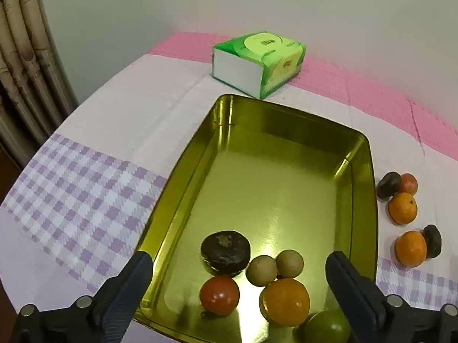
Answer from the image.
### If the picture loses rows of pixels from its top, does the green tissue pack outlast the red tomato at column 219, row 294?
No

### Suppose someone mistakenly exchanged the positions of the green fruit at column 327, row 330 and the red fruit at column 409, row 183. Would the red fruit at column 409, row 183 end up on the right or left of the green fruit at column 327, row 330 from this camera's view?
Left

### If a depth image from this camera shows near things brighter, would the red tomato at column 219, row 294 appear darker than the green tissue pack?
No

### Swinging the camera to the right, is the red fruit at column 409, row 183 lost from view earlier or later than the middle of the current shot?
Later

